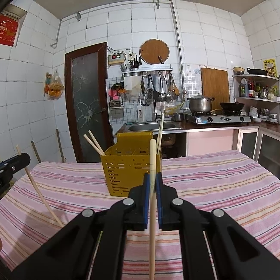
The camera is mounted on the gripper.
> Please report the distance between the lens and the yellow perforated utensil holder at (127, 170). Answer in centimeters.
32.2
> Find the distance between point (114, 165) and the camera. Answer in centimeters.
32.6
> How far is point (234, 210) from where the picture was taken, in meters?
0.219
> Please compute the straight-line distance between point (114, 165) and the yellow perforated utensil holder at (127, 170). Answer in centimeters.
3.7
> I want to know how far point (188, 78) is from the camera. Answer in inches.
57.4
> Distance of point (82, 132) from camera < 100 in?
Yes.
